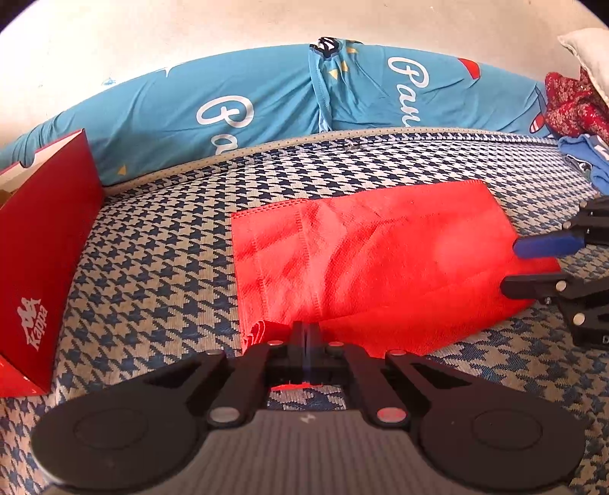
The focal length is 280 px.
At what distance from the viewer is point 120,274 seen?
224 mm

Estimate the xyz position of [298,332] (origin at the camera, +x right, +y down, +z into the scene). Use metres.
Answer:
(-0.004, 0.033, 0.136)

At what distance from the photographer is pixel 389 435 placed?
50mm

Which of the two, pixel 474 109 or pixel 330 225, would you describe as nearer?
pixel 330 225

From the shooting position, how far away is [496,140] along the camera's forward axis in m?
0.438

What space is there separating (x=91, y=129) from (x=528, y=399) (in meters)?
0.527

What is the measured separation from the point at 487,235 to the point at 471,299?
68 millimetres

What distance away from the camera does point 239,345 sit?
0.567 feet

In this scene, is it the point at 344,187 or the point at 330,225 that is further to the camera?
the point at 344,187

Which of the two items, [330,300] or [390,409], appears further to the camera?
[330,300]

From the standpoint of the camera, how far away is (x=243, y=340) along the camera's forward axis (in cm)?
17.5

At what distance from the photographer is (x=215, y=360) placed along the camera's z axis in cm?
9.4

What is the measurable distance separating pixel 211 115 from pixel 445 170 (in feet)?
1.094

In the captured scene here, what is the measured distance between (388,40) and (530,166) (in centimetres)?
35.5

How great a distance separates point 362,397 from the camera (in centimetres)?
6.9

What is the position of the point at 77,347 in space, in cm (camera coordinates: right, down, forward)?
(-17.1, 6.2, 15.2)

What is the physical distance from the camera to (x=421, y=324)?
15.8 cm
